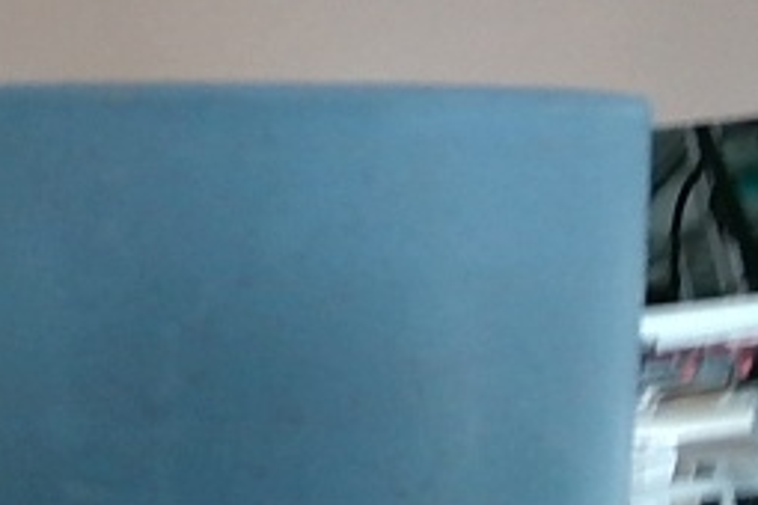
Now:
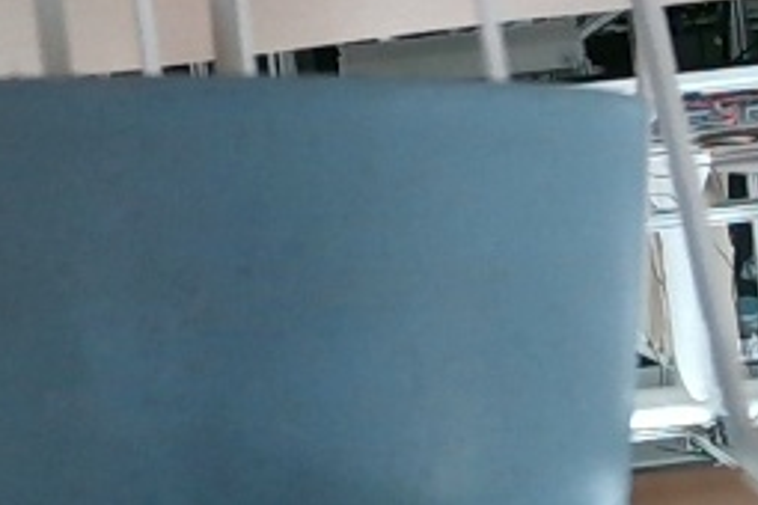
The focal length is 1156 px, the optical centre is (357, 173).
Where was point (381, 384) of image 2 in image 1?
moved
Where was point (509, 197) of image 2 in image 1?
moved
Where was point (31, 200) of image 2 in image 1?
moved
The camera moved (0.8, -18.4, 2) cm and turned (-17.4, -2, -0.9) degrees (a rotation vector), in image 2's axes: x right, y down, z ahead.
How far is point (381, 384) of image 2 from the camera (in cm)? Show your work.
Same point in image 1: it moved, so can't triangulate
Depth ~ 8.5 cm
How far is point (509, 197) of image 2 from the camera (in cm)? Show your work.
Same point in image 1: it moved, so can't triangulate
Depth ~ 8.8 cm
